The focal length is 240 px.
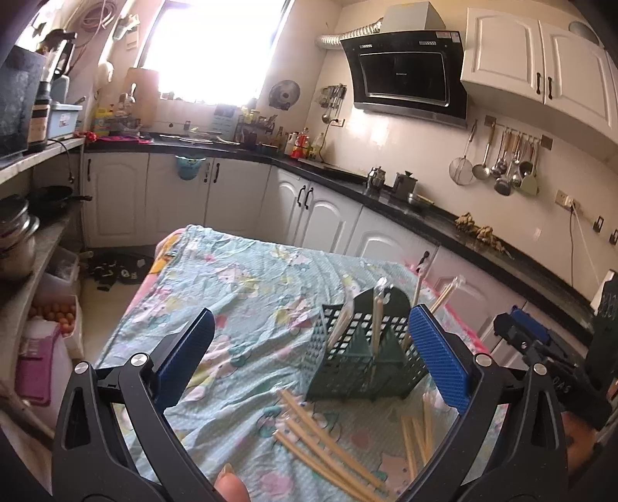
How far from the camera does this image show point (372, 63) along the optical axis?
1.206 m

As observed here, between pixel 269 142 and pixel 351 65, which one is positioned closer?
pixel 351 65

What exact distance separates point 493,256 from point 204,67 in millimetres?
2227

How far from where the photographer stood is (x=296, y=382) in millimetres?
301

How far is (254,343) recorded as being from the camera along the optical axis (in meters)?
0.346

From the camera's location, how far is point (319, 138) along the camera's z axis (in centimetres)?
185.1

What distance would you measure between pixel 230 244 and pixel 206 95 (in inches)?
63.77

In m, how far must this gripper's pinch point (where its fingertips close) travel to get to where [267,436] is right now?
0.213

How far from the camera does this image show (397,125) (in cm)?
139.6

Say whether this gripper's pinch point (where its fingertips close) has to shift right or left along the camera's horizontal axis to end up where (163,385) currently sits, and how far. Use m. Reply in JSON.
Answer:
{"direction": "left", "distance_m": 0.049}

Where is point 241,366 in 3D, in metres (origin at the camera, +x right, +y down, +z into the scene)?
(-0.095, 0.171, 0.300)

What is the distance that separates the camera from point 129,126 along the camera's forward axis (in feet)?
3.676

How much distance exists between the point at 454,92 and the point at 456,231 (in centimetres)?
78.6

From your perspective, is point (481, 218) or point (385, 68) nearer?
point (481, 218)

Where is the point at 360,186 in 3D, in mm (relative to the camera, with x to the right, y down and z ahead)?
(294, -336, 1290)

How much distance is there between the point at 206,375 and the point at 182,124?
1.857 m

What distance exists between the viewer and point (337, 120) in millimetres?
1810

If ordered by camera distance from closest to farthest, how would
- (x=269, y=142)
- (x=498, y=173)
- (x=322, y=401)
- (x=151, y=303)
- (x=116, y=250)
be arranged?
1. (x=322, y=401)
2. (x=151, y=303)
3. (x=498, y=173)
4. (x=116, y=250)
5. (x=269, y=142)

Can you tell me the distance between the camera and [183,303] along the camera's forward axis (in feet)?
1.223

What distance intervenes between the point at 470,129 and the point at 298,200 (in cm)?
112.4

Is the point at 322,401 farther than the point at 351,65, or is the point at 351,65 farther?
the point at 351,65

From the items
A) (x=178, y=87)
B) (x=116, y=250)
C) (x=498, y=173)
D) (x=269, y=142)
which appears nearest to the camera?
(x=498, y=173)

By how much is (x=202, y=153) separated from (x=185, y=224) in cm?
46.7

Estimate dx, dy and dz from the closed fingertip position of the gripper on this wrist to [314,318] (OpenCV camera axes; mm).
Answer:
(11, 102, 308)

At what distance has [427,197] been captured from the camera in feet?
4.231

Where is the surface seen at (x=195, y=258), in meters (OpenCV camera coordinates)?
(-0.261, 0.028, 0.506)

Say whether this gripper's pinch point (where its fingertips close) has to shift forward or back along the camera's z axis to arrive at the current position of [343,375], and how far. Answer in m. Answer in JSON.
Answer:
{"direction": "forward", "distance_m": 0.130}
